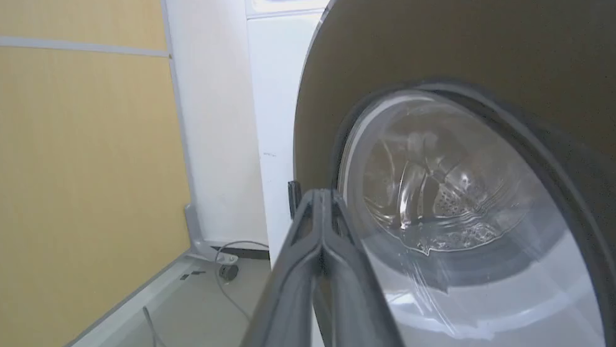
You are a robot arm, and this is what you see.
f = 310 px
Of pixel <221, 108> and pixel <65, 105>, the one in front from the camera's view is pixel <65, 105>.
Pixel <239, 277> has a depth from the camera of 43.3 in.
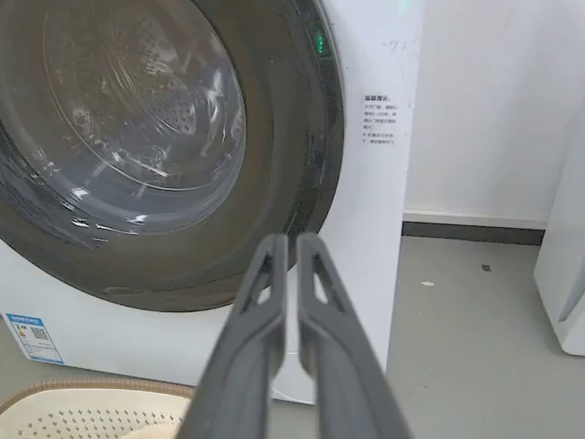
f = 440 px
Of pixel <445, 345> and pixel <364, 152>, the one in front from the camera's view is pixel <364, 152>.
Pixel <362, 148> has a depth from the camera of 16.5 in.
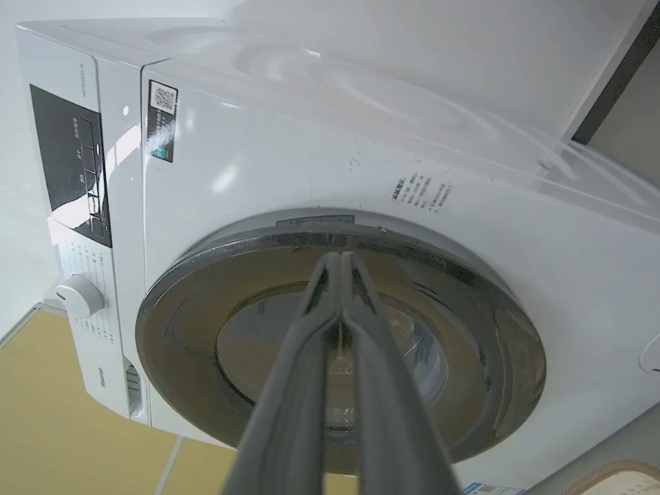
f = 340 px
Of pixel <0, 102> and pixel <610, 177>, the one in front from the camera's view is pixel <610, 177>.
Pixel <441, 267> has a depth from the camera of 11.4 in.
